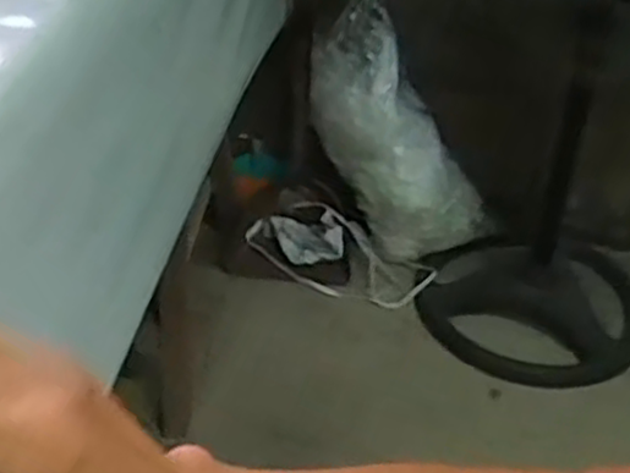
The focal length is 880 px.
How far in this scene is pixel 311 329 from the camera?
5.205 ft

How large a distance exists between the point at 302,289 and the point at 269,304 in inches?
3.70

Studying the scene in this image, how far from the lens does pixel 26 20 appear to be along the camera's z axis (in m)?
0.593

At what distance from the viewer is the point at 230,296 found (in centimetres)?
165.8

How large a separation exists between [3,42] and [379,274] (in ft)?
3.876

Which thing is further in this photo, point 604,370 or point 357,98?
point 357,98

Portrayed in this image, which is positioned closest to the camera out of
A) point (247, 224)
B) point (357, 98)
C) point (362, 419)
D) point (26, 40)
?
point (26, 40)

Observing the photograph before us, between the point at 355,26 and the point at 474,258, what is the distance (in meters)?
0.502

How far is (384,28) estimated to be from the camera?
1.631 m

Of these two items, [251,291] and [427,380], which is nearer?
[427,380]

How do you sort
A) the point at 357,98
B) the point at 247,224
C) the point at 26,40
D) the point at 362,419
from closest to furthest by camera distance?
the point at 26,40, the point at 362,419, the point at 357,98, the point at 247,224

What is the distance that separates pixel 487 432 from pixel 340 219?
517 millimetres

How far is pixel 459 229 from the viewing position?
5.621ft

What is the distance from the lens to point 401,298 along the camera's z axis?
166.5 cm

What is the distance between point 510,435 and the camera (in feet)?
4.933

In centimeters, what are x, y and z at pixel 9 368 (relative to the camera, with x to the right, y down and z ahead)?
(-8.0, 3.5, 23.2)

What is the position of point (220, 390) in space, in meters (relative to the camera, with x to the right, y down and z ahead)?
(-0.157, 0.257, 1.462)

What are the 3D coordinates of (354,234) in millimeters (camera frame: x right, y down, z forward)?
(78, -5, 1748)

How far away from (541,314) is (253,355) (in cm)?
58.5

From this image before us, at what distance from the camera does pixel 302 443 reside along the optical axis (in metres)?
1.448

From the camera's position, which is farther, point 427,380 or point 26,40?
point 427,380

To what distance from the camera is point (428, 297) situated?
166.2 centimetres

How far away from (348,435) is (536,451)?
1.115 ft
